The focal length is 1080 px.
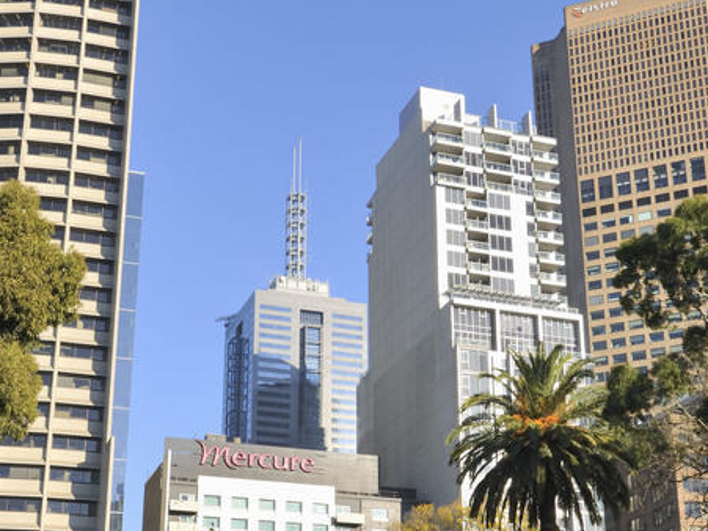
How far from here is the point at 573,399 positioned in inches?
1736

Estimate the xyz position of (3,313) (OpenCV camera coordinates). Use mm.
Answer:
(-11427, 1587, 35489)

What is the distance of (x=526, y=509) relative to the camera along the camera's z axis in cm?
4151

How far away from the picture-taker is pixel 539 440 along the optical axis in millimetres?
39821

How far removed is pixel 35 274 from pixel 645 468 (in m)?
23.8

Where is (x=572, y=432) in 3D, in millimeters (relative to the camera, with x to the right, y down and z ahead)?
(8230, 6313, 40267)

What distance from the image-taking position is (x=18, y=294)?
3531 cm

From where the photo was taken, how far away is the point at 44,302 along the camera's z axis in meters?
36.1

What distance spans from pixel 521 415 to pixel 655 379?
17.1 feet

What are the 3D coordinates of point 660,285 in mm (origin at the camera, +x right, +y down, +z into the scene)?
(12058, 790, 42168)

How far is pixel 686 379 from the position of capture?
38468 millimetres

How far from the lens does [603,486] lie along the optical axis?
39650 mm

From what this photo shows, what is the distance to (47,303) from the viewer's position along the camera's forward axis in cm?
3644

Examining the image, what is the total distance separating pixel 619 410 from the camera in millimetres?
39138
